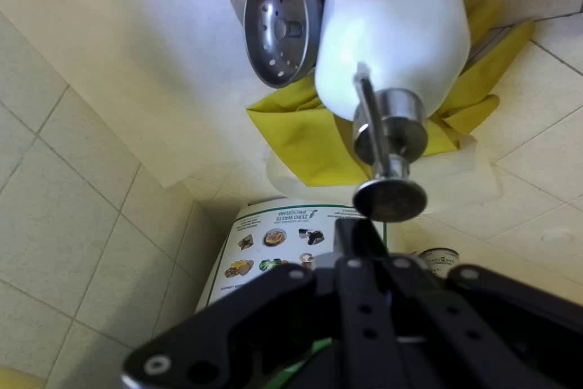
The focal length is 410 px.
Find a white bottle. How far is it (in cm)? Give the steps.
Pixel: (405, 35)
Endpoints: (317, 60), (466, 60)
Size in the image = 466 - 317 = 149 px
True size: about 7.1 cm
Distance from the camera = focal length * true size / size in the image = 410 * 7.1 / 149 = 19.5 cm
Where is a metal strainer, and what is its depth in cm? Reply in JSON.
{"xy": [281, 21], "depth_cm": 29.4}
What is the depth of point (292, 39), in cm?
29.9
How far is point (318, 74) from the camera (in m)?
0.214
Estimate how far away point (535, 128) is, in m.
0.372
